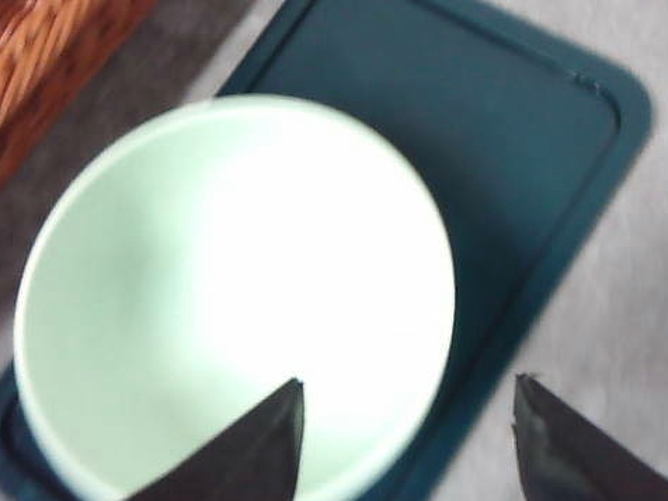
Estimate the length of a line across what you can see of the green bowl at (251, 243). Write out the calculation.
True size ≈ 13.0 cm
Opposite edges: (22, 285), (451, 332)
Size in pixels = √((451 - 22)² + (332 - 285)²) = 432 px
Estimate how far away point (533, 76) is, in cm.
25.9
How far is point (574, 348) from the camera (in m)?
0.235
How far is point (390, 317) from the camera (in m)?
0.217
